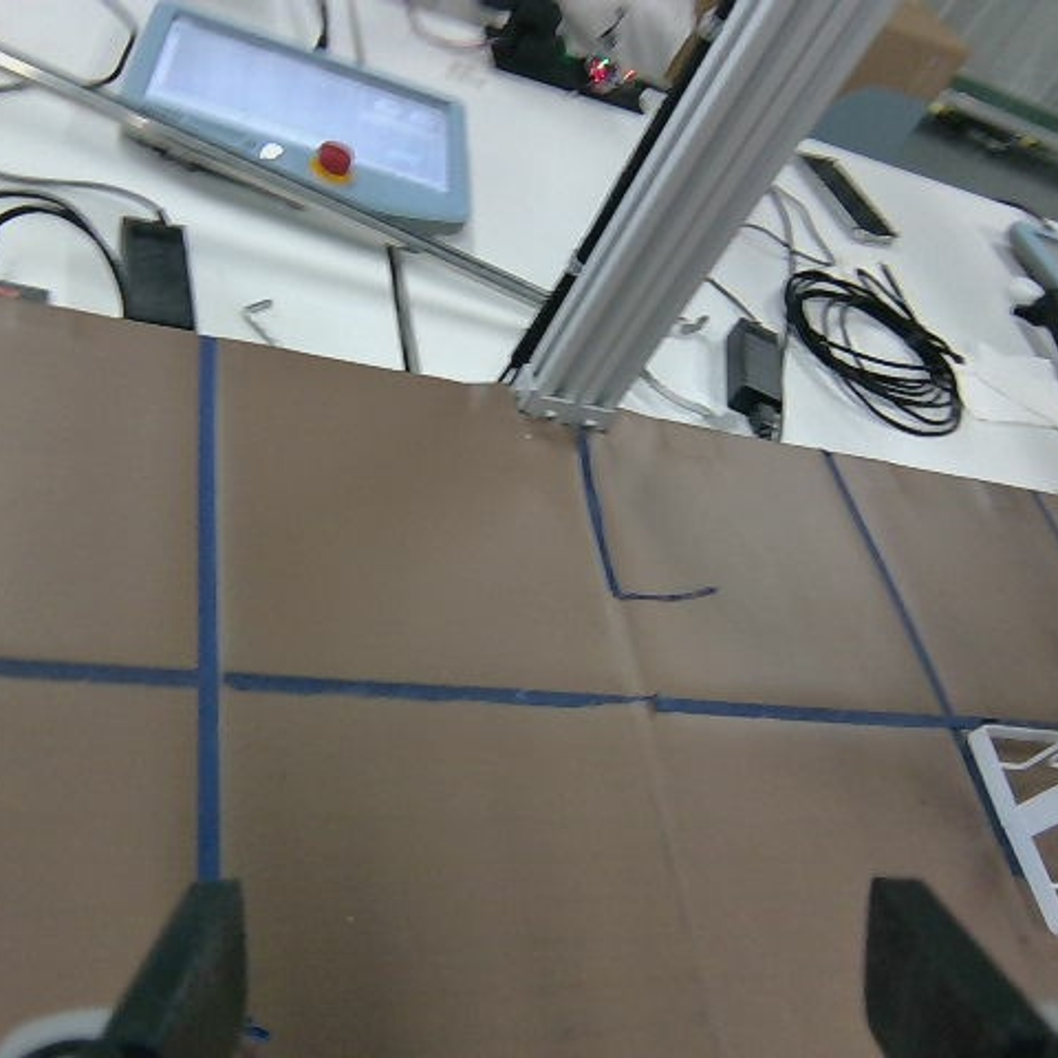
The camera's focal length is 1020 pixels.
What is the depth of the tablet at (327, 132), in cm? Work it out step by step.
Real span ≈ 27.3 cm
Endpoints: (128, 65), (468, 180)
Span in the image = √((468 − 128)² + (180 − 65)²) = 359 px
Depth = focal length × real span ÷ span in the image = 1020 × 27.3 ÷ 359 = 77.6 cm
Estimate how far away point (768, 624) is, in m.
0.612
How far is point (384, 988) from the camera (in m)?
0.430
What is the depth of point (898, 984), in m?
0.135
